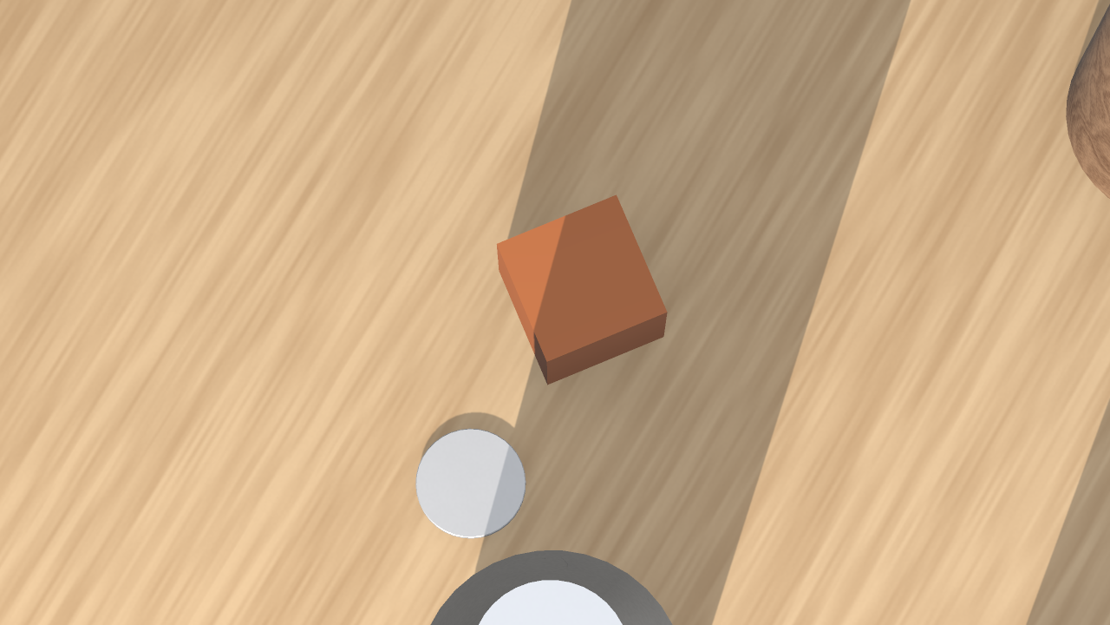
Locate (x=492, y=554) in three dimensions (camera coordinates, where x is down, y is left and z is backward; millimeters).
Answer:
(56, 15, -855)

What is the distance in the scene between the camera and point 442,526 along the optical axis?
855mm

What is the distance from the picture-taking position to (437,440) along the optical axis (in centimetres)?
85.9

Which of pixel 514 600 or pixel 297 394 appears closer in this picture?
pixel 514 600

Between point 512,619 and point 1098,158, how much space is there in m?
0.230

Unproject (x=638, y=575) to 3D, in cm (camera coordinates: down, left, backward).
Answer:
(6.1, -1.9, -85.4)

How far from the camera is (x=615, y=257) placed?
0.839m

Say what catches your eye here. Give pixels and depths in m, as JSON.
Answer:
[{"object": "coin", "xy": [470, 483], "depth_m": 0.856}]

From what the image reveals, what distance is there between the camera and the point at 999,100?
2.875 ft

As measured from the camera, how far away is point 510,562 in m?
0.739

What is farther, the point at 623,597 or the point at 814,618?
the point at 814,618

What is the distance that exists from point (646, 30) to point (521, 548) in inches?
5.02

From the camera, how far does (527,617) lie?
0.692 meters

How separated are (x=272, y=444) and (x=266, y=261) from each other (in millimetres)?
43

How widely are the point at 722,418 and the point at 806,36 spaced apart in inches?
3.72

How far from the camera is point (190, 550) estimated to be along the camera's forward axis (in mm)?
856

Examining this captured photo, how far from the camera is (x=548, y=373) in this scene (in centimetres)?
84.9
